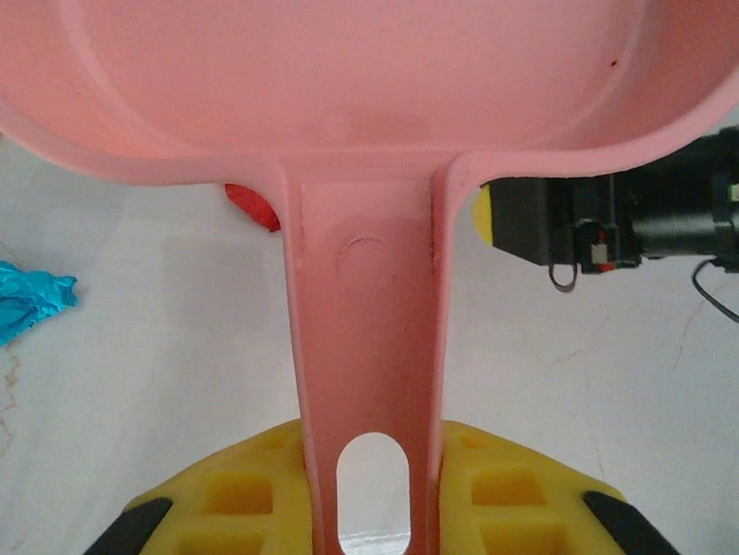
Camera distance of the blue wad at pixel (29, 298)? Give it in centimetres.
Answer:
~27.1 centimeters.
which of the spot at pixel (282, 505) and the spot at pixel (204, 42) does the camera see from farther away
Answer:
The spot at pixel (204, 42).
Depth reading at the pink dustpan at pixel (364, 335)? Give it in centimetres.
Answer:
~7.5 centimeters.
